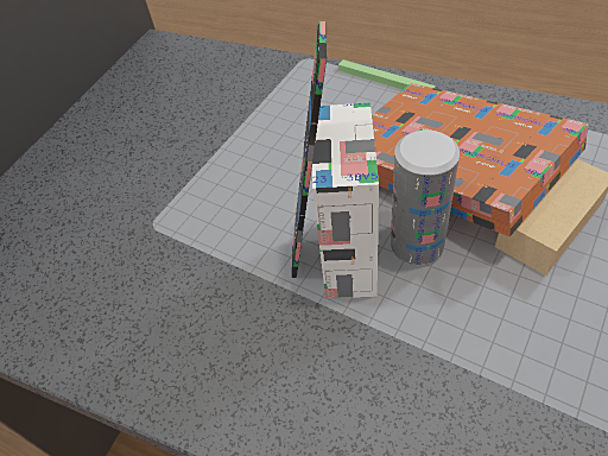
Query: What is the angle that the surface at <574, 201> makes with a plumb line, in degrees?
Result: 90
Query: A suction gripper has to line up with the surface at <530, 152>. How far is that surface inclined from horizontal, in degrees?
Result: 11
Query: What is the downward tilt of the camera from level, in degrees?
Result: 51
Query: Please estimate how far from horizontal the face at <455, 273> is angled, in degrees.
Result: 0
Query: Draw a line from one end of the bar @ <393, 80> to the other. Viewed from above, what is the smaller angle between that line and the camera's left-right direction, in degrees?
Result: 33
